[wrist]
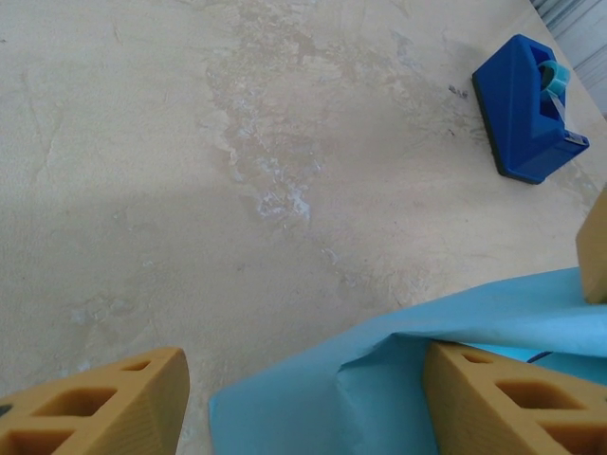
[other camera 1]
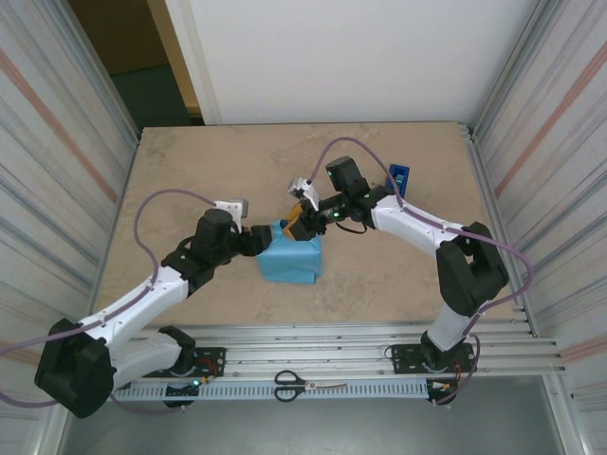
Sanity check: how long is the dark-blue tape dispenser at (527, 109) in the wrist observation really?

6.3 inches

